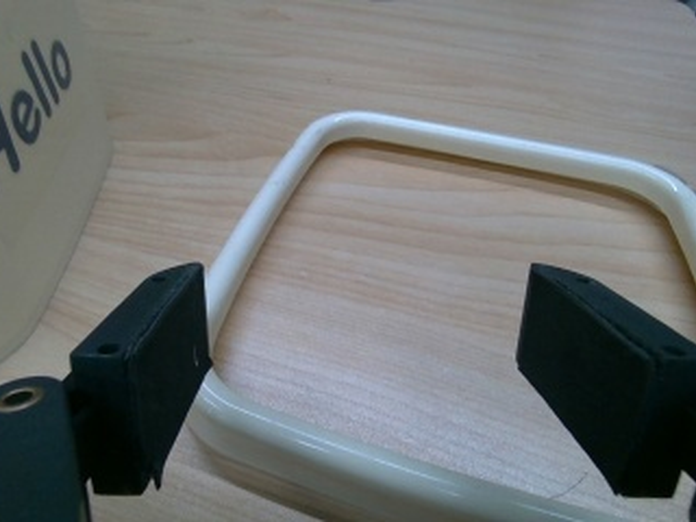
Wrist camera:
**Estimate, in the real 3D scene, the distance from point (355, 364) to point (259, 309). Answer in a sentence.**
Taking depth into account, point (355, 364) and point (259, 309) are 36 mm apart.

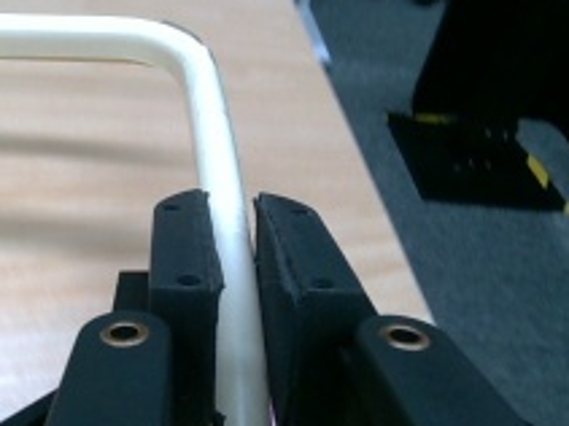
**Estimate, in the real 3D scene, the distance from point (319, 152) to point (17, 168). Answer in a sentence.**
Taking depth into account, point (319, 152) and point (17, 168) are 120 mm apart.

